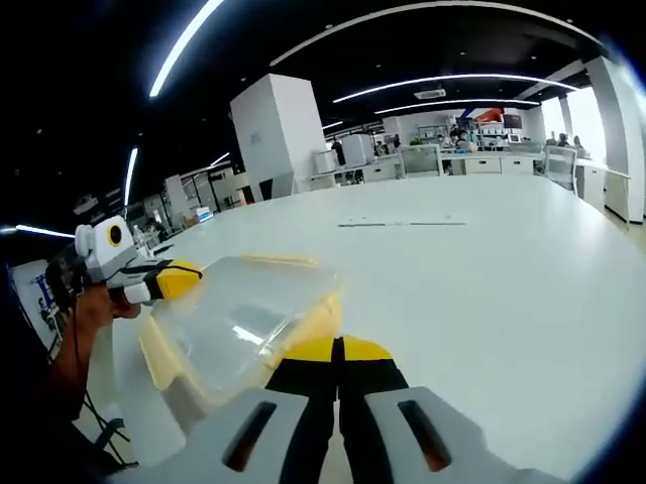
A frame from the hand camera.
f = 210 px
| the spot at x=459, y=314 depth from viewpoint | 18.3cm |
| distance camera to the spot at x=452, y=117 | 516.1cm |
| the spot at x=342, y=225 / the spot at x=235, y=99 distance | 381.9cm |
